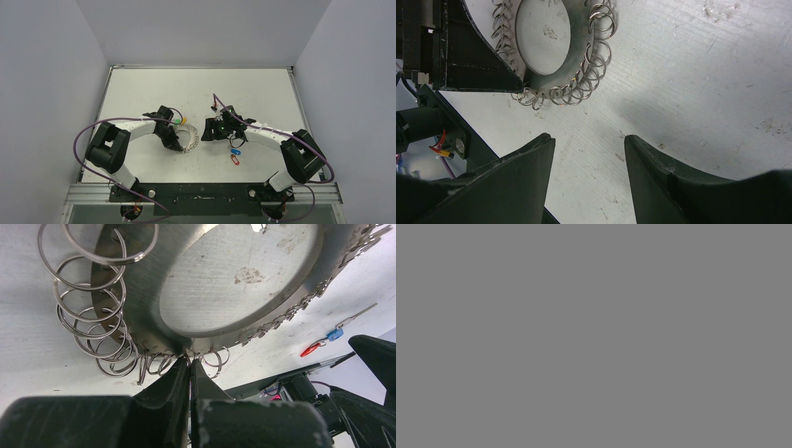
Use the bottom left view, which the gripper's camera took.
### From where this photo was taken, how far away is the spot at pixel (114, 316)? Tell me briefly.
About 9cm.

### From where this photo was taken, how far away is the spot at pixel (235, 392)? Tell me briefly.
About 40cm.

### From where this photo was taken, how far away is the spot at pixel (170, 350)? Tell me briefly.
About 14cm.

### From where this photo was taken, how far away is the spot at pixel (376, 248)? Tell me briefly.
About 14cm.

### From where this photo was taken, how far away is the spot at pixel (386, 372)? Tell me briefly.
About 19cm.

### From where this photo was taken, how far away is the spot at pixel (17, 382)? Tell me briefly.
About 11cm.

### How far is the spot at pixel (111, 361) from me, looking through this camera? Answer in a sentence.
The spot at pixel (111, 361) sits about 11cm away.

